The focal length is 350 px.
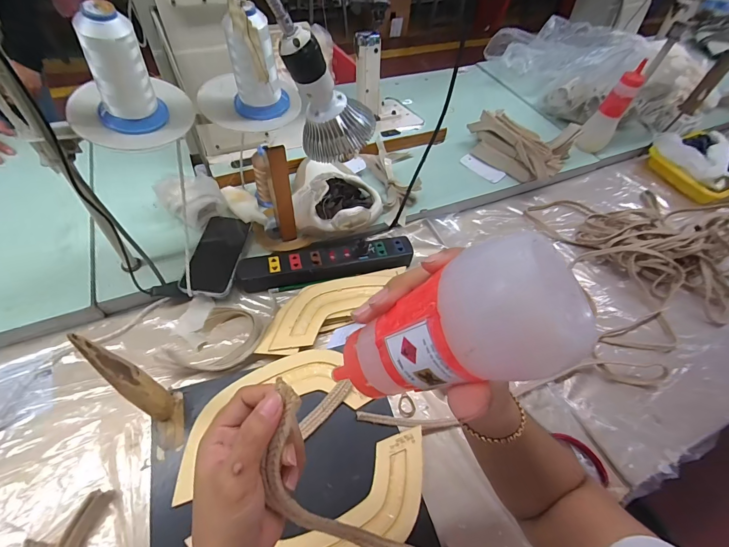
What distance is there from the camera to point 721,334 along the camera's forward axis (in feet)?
2.04

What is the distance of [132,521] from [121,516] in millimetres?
14

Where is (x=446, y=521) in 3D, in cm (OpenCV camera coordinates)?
(10.2, 30.8, 43.2)

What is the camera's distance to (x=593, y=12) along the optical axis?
0.91m

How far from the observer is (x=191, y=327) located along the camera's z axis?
540 millimetres

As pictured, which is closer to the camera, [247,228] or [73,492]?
[73,492]

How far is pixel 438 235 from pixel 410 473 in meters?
0.44

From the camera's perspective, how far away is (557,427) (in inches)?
19.97

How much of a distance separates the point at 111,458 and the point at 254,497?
0.34 meters

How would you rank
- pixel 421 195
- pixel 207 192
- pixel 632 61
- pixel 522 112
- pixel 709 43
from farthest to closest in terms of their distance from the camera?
pixel 709 43, pixel 522 112, pixel 632 61, pixel 421 195, pixel 207 192

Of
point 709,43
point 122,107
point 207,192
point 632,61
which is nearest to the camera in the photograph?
point 122,107

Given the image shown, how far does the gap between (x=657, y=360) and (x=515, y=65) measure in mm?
829

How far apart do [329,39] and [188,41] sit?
86.4 cm

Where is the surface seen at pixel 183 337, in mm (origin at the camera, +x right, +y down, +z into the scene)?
(-279, 99, 537)

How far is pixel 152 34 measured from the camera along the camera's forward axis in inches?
22.14

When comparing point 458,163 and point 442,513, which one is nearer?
point 442,513

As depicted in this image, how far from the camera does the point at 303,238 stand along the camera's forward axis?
638mm

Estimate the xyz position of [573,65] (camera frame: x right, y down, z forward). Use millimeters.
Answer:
(547, -545, 909)

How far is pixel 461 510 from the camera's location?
17.18 inches

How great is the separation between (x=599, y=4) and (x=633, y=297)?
0.78m

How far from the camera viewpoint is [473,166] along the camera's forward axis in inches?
31.63

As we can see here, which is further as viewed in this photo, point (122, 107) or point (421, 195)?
point (421, 195)

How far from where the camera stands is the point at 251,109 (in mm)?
445
